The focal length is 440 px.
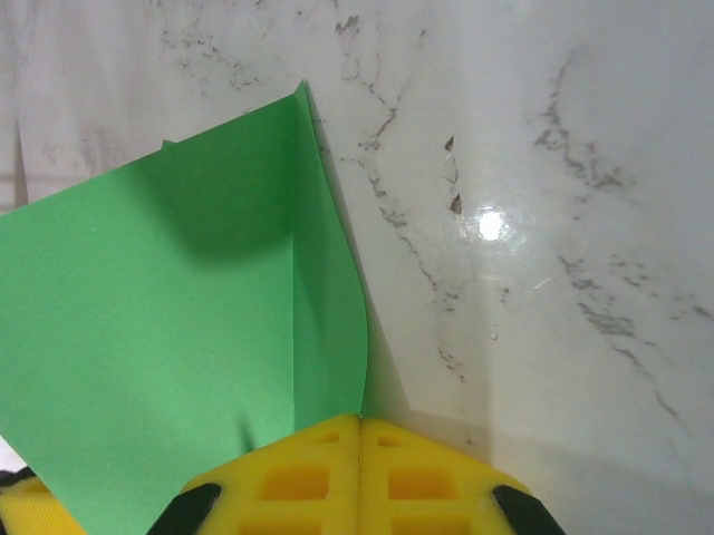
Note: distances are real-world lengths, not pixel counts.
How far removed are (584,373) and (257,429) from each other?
0.286ft

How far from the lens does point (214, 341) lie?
110 millimetres

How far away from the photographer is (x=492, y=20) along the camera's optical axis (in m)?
0.065

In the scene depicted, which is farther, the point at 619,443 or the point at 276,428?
the point at 276,428

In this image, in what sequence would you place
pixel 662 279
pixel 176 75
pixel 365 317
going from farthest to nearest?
pixel 176 75 → pixel 365 317 → pixel 662 279

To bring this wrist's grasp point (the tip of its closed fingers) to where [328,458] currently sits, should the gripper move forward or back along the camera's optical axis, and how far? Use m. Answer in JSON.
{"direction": "back", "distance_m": 0.022}

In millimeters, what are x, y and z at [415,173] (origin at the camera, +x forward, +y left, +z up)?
(79, -11, 18)

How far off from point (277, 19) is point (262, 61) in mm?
11

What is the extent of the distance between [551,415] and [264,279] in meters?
0.070

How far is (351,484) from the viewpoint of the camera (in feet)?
0.210

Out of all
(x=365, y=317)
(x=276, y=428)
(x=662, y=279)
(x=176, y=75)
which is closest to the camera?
(x=662, y=279)

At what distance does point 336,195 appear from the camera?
0.316ft

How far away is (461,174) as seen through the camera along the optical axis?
72 mm

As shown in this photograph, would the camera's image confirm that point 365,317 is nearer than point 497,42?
No

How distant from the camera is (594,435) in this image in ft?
0.201

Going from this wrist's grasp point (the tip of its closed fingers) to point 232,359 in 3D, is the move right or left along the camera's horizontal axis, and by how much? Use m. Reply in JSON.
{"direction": "left", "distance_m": 0.032}

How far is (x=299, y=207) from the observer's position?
0.343 ft

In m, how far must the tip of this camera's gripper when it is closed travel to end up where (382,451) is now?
0.020

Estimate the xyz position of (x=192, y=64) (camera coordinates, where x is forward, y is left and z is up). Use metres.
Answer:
(0.142, 0.053, 0.067)

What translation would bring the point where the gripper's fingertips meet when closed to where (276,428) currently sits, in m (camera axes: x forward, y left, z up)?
(0.026, 0.023, -0.007)

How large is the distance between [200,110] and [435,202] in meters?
0.100

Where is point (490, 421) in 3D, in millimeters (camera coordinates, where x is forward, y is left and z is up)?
(74, -23, -25)

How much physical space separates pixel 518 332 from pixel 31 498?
0.166m

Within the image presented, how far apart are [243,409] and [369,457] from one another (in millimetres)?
55

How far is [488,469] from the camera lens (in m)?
0.068

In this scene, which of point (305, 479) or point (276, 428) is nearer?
point (305, 479)

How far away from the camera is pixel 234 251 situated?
104mm
